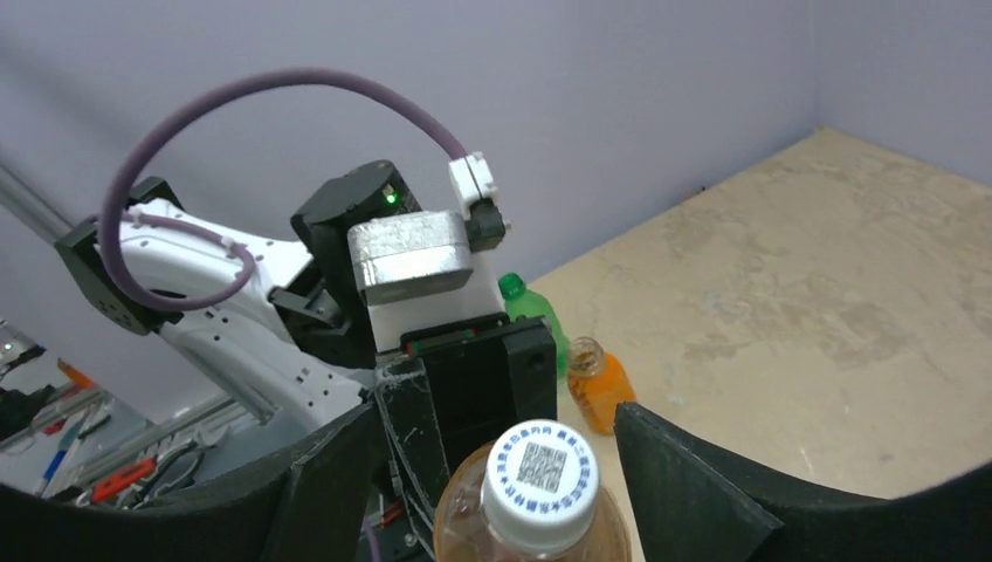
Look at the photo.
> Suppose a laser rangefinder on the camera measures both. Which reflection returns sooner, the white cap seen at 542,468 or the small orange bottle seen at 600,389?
the white cap
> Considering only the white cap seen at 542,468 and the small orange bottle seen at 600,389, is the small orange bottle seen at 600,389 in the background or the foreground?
the background
